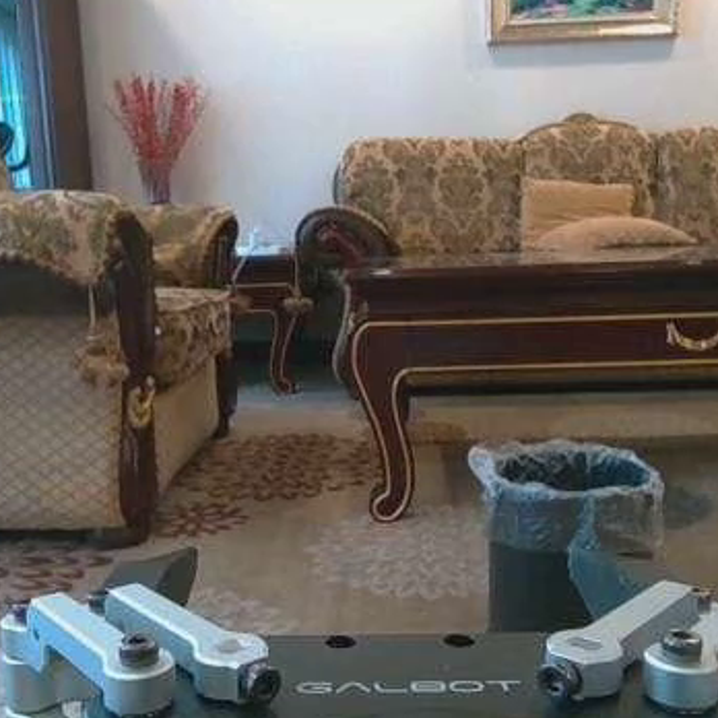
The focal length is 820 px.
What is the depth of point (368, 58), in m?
3.55
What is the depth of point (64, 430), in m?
1.51
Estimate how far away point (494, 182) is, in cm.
332.1
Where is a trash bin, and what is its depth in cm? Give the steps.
Position in the image: (572, 506)
Opposite edges: (489, 540), (660, 526)
Size in pixels = sqrt((660 - 489)^2 + (540 - 526)^2) = 172 px
Real size ≈ 21.5 cm
Distance = focal length * real size / size in pixels = 820 * 21.5 / 172 = 102.5 cm
